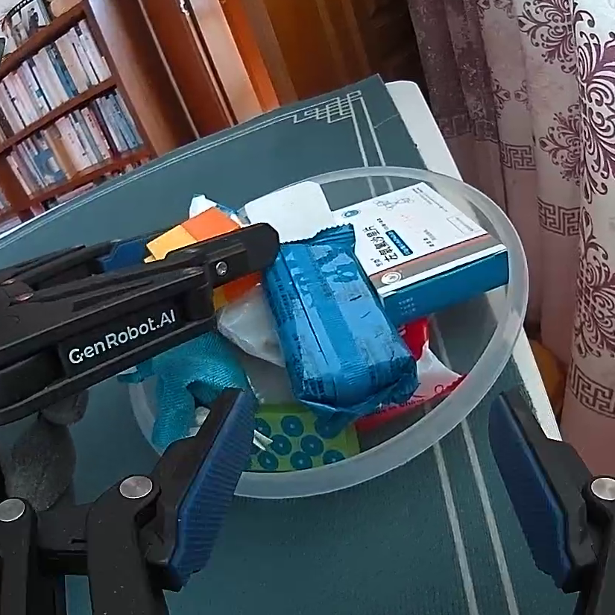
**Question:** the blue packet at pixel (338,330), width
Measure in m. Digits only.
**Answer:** 0.046

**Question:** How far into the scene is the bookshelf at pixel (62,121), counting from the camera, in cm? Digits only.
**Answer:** 124.3

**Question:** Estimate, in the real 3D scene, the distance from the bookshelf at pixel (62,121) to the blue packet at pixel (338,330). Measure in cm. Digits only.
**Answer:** 157.6

